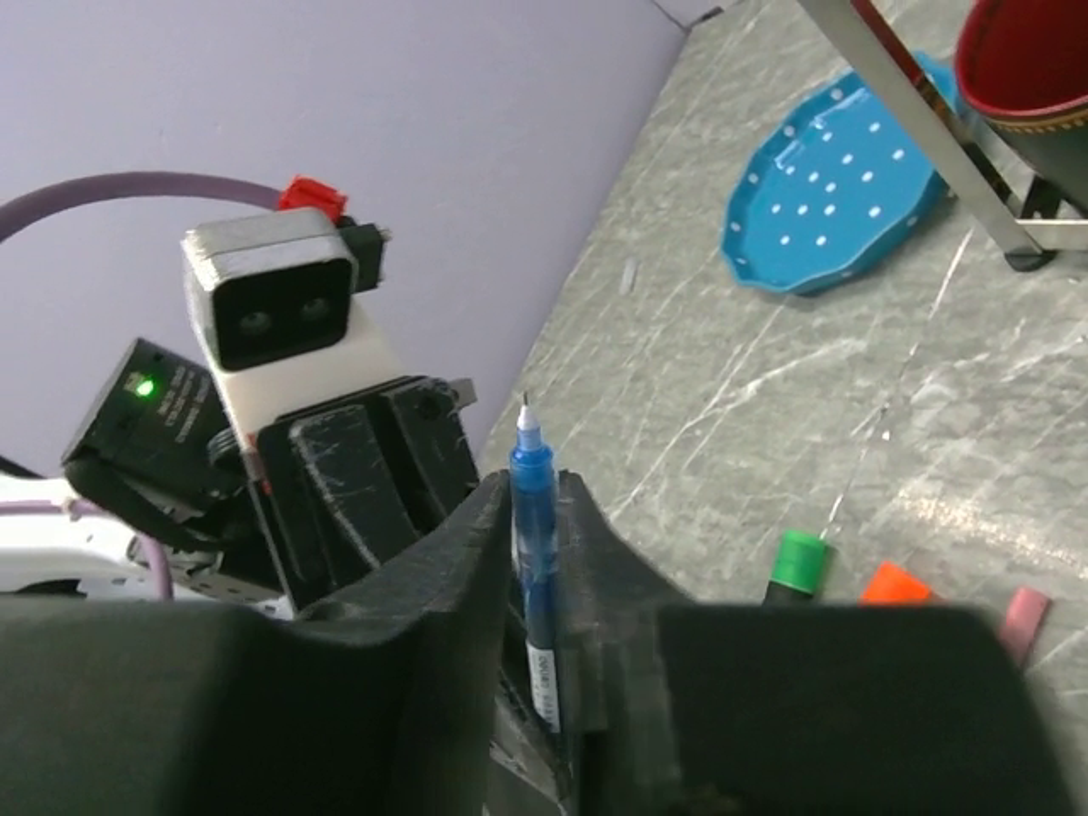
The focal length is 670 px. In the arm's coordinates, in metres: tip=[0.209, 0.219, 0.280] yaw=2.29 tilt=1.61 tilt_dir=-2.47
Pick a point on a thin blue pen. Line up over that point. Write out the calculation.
Thin blue pen: pixel (531, 458)
Going straight down, the gripper lands at: (1081, 730)
Offset right in the image ≈ 0.013 m, ignoring height (the point only appears left of the landing spot because of the viewpoint)
Offset up in the image ≈ -0.005 m, ignoring height (the point only appears above the landing spot because of the viewpoint)
Image right, in the arm's axes = (cos(yaw), sin(yaw)) = (cos(2.29), sin(2.29)) = (-0.659, 0.752)
Image up, in the arm's axes = (-sin(yaw), cos(yaw)) = (-0.752, -0.659)
Move = offset right × image right + offset up × image up = 0.013 × (-0.659, 0.752) + (-0.005) × (-0.752, -0.659) = (-0.005, 0.013) m
Target = tip + move = (0.209, 0.219) + (-0.005, 0.013) = (0.204, 0.232) m
Length of the move = √((-0.005)² + 0.013²) = 0.014 m
Already lined up (within 0.02 m)? 0.014 < 0.02, so yes
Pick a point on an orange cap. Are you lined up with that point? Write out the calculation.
Orange cap: pixel (893, 585)
Going straight down, the gripper lands at: (1081, 730)
Offset right in the image ≈ -0.043 m
Offset up in the image ≈ 0.076 m
Image right, in the arm's axes = (cos(yaw), sin(yaw)) = (cos(2.29), sin(2.29)) = (-0.659, 0.752)
Image up, in the arm's axes = (-sin(yaw), cos(yaw)) = (-0.752, -0.659)
Move = offset right × image right + offset up × image up = -0.043 × (-0.659, 0.752) + 0.076 × (-0.752, -0.659) = (-0.029, -0.082) m
Target = tip + move = (0.209, 0.219) + (-0.029, -0.082) = (0.180, 0.137) m
Length of the move = √((-0.029)² + (-0.082)²) = 0.087 m
Lined up (within 0.02 m)? 0.087 ≥ 0.02, so no
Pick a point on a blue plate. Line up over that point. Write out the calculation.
Blue plate: pixel (837, 187)
Going straight down, the gripper lands at: (1081, 730)
Offset right in the image ≈ 0.025 m, ignoring height (the point only appears left of the landing spot because of the viewpoint)
Offset up in the image ≈ 0.372 m
Image right, in the arm's axes = (cos(yaw), sin(yaw)) = (cos(2.29), sin(2.29)) = (-0.659, 0.752)
Image up, in the arm's axes = (-sin(yaw), cos(yaw)) = (-0.752, -0.659)
Move = offset right × image right + offset up × image up = 0.025 × (-0.659, 0.752) + 0.372 × (-0.752, -0.659) = (-0.296, -0.226) m
Target = tip + move = (0.209, 0.219) + (-0.296, -0.226) = (-0.087, -0.007) m
Length of the move = √((-0.296)² + (-0.226)²) = 0.372 m
Already lined up (within 0.02 m)? 0.372 ≥ 0.02, so no
